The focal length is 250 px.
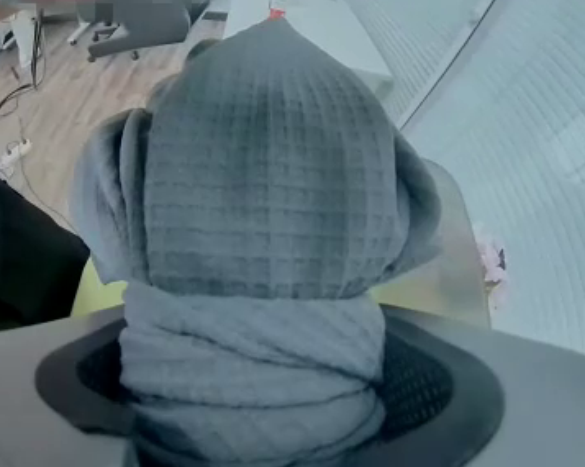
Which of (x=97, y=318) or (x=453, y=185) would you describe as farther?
(x=453, y=185)

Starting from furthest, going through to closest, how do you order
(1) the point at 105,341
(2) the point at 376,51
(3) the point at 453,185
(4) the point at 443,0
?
(2) the point at 376,51
(4) the point at 443,0
(3) the point at 453,185
(1) the point at 105,341

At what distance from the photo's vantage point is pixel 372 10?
78.9 cm

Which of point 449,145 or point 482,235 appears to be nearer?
point 482,235

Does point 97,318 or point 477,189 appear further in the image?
point 477,189

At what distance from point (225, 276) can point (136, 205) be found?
36mm

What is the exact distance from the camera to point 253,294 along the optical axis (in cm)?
7.2

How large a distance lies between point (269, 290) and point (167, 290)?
31 millimetres

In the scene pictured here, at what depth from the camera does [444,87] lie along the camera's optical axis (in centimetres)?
55.9

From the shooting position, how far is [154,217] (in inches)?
2.59

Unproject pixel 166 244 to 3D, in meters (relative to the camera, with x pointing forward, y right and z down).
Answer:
(0.067, -0.036, 0.004)

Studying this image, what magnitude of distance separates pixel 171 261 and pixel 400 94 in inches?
36.07

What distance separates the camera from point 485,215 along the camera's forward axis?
508mm

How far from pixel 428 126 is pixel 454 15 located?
32.8cm

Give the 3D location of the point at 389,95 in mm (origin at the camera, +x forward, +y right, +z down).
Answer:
(797, 370, -489)

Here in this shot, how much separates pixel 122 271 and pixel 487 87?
717 millimetres

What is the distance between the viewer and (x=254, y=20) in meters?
0.675

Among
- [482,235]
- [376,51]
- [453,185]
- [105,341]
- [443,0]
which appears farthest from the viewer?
[376,51]

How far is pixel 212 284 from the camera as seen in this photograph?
0.070 m

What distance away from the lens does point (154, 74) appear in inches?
54.72

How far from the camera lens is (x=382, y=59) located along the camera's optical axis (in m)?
0.777

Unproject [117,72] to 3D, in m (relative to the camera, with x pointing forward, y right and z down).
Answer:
(1.309, -1.306, -1.153)

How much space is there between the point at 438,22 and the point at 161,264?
879mm
